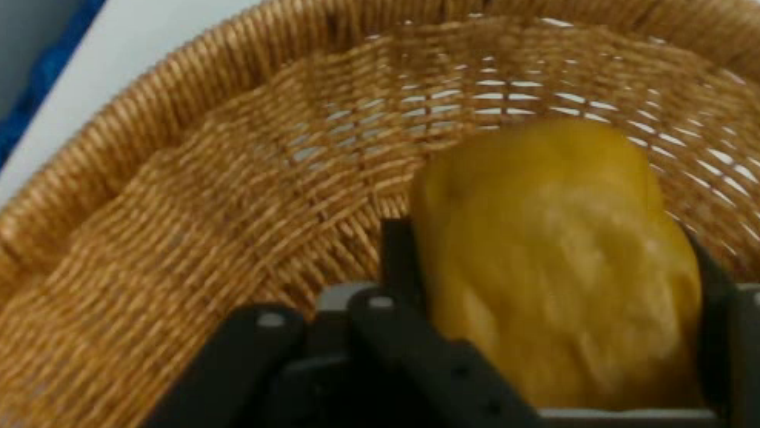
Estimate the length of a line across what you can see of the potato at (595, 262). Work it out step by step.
True size ≈ 4.4 cm
Endpoints: (423, 273), (695, 257)
Size in pixels = √((695 - 423)² + (273 - 257)²) = 272 px
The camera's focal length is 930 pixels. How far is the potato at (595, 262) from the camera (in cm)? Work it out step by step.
Depth = focal length · true size / size in pixels = 930 · 4.4 / 272 = 15.0 cm
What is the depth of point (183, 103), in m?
0.227
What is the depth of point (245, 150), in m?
0.256
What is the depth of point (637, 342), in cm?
14.0
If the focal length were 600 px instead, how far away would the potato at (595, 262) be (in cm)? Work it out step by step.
Depth = focal length · true size / size in pixels = 600 · 4.4 / 272 = 9.7 cm
